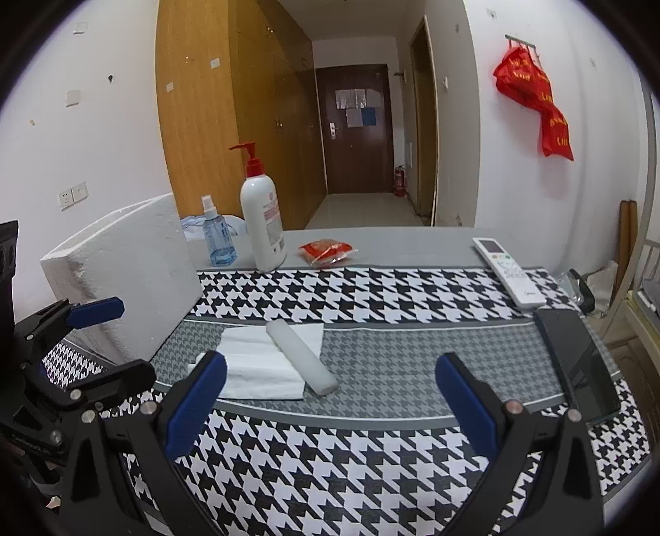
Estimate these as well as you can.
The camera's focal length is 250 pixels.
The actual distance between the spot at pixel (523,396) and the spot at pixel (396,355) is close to 5.3 in.
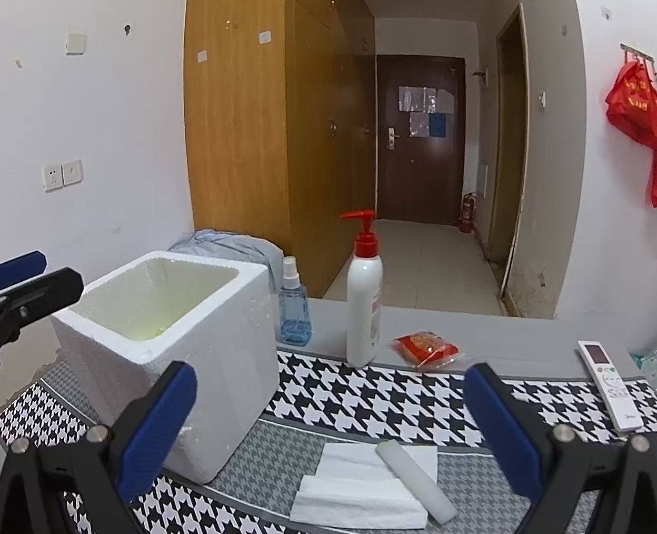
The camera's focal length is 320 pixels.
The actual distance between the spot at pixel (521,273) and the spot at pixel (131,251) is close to 82.8 in.
